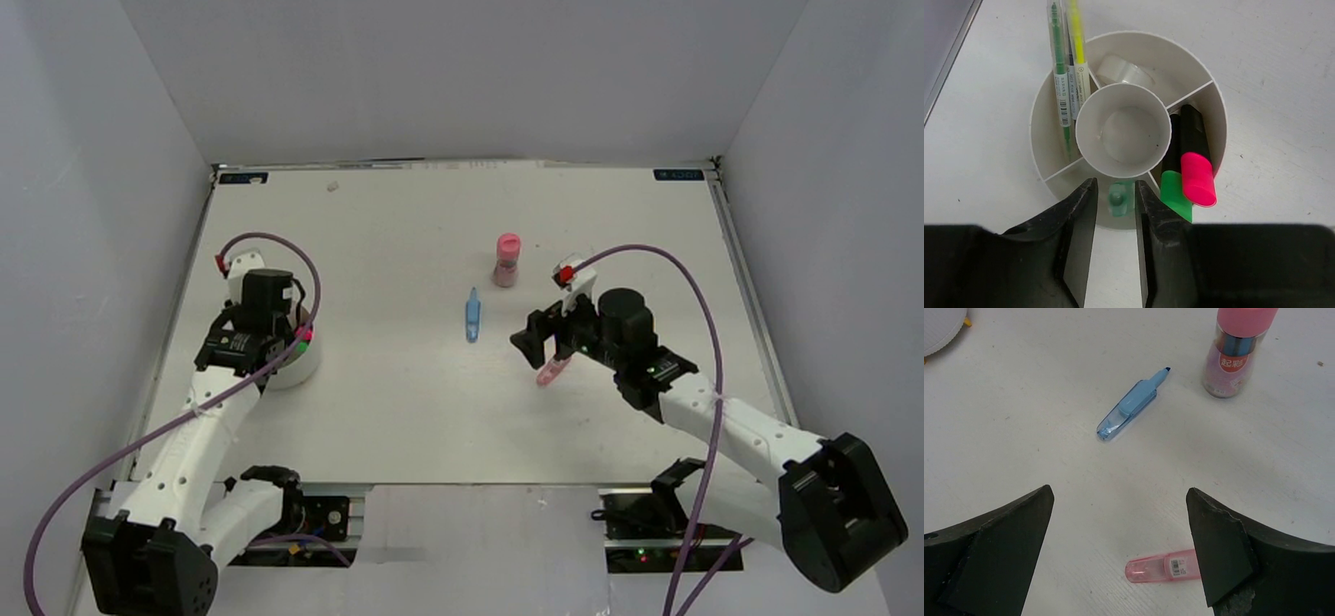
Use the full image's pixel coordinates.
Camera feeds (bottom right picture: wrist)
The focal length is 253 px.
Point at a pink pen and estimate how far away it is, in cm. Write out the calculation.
Position in the image: (1165, 567)
Endpoints: (1159, 554), (1164, 581)
Apparent size = √((1164 - 1159)² + (581 - 554)²) = 27 px
True size ≈ 2.4 cm
Depth = focal length · true size / apparent size = 253 · 2.4 / 27 = 22.5 cm
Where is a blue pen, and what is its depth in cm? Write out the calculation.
Position in the image: (1129, 407)
Endpoints: (1099, 437), (1169, 367)
Apparent size = √((1169 - 1099)² + (437 - 367)²) = 99 px
True size ≈ 11.8 cm
Depth = focal length · true size / apparent size = 253 · 11.8 / 99 = 30.2 cm
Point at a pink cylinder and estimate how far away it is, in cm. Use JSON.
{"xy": [1236, 353], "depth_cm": 21.5}
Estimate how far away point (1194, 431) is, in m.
0.277
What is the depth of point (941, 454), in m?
0.324
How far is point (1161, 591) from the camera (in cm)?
23.7
